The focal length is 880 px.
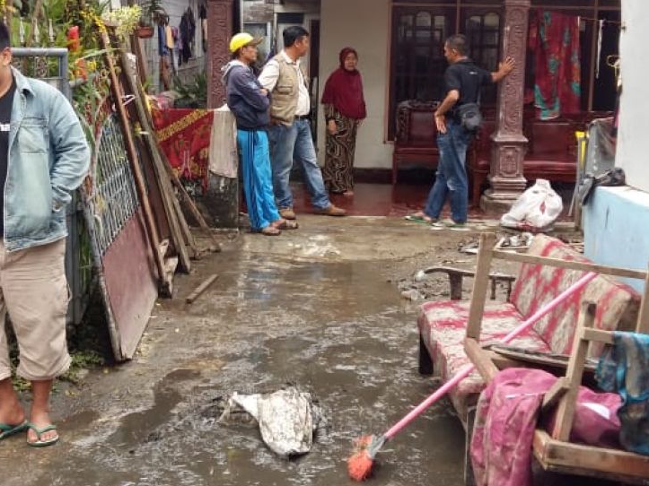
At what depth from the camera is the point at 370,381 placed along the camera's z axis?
16.3 ft

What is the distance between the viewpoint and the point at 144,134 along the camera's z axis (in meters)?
6.57

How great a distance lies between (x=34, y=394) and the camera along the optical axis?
4.07 metres

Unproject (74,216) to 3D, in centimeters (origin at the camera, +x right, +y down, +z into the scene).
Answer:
(-142, -15, 497)

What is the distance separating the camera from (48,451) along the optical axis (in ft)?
13.1

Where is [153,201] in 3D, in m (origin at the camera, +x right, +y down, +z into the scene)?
(-1.35, -0.33, 6.94)

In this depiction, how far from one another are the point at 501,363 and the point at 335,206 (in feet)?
20.5

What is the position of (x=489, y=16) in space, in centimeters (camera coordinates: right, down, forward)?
(213, -292, 1133)

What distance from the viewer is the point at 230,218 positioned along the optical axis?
28.2 feet

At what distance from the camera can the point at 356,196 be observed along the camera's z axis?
35.0 ft

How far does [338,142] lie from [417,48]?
6.17 ft

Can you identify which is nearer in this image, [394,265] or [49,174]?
[49,174]

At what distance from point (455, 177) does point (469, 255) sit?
1287mm

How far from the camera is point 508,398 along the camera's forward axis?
10.2 ft

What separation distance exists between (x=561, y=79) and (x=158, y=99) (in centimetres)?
523

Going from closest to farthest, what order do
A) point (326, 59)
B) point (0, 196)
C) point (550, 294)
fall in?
point (0, 196) < point (550, 294) < point (326, 59)

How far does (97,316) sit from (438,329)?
207cm

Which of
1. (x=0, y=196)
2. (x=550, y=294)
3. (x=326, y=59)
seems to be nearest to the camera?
(x=0, y=196)

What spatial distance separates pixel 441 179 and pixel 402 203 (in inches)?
52.8

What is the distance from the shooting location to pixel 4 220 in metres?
3.76

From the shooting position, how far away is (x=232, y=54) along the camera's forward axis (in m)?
8.75

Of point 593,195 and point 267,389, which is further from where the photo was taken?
point 593,195
